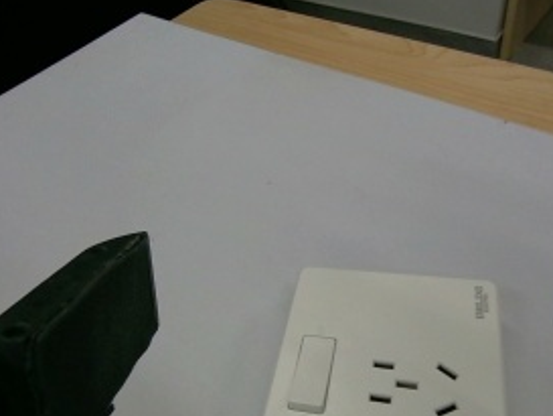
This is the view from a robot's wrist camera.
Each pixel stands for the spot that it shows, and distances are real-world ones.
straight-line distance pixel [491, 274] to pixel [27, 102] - 41 cm
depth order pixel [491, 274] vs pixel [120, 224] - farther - Pixel [120, 224]
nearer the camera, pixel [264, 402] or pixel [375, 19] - Pixel [264, 402]
